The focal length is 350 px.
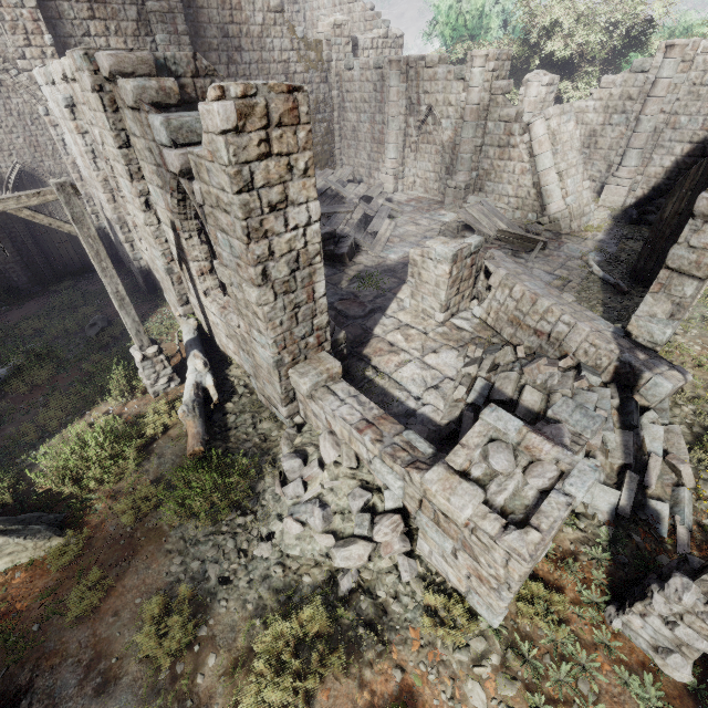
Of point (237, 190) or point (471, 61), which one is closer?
point (237, 190)

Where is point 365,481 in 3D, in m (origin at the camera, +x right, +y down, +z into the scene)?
(0.19, 2.11, 5.85)

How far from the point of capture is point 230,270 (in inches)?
233

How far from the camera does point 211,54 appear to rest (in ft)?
53.4

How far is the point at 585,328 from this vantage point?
7395 mm

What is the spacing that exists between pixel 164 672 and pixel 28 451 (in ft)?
19.5

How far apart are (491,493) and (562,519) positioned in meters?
0.72

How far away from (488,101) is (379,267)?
9180mm

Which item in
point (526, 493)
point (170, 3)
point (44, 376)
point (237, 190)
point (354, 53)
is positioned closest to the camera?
point (526, 493)

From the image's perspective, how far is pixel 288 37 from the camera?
18.0 m

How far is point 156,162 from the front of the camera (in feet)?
23.6

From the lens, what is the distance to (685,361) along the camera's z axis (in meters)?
8.17

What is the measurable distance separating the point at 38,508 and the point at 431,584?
7.02m

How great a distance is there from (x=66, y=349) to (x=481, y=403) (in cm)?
1228

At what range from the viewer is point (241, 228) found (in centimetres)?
489

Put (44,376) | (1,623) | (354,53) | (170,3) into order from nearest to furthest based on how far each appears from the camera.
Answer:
(1,623) → (44,376) → (170,3) → (354,53)

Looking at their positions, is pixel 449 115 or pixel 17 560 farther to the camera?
pixel 449 115

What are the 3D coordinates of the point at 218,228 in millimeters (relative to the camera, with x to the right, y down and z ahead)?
(-2110, -1955, 5512)

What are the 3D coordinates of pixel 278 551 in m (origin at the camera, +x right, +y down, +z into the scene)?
(-1.16, 3.02, 5.41)

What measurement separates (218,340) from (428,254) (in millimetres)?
6141

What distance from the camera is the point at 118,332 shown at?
36.8 ft

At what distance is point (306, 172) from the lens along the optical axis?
5094mm

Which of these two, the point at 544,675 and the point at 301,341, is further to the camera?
the point at 301,341
